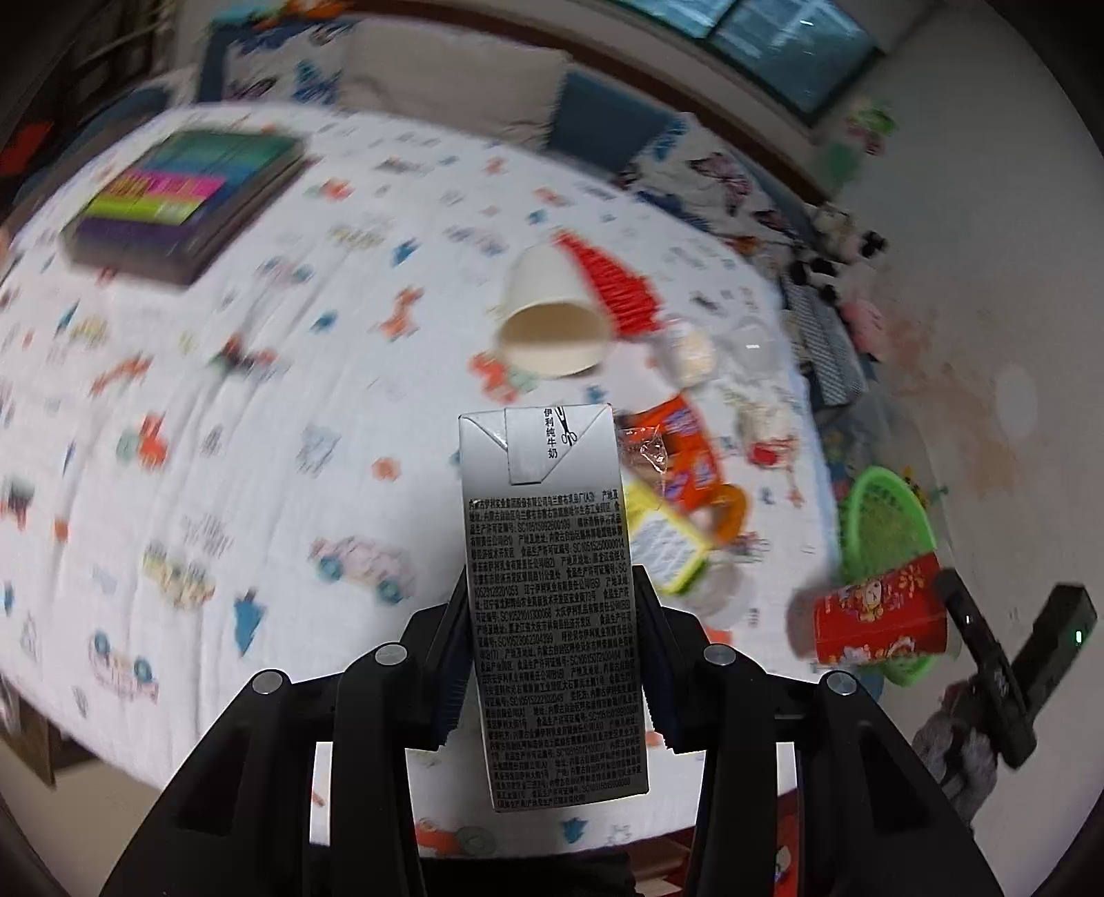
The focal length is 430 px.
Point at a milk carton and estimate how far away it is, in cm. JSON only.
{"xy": [548, 587], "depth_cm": 9.8}
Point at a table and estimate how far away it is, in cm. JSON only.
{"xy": [241, 387], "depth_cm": 20.1}
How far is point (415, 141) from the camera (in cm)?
37.7
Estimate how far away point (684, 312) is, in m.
0.411
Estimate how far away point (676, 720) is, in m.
0.065
